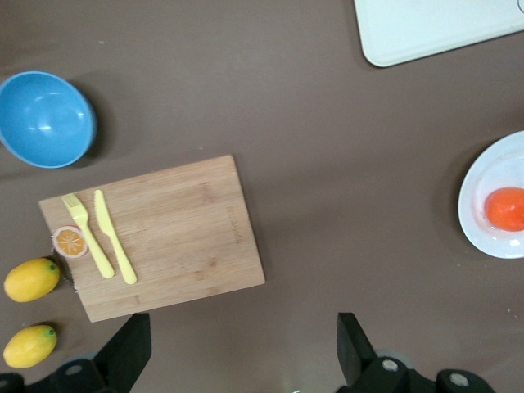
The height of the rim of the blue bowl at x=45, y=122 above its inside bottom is 4 centimetres.
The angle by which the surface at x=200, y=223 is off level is 1°.
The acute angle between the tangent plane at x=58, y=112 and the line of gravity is 81°.
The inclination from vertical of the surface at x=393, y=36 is 89°.
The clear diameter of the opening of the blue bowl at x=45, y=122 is 13 centimetres.
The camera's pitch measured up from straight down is 13°.
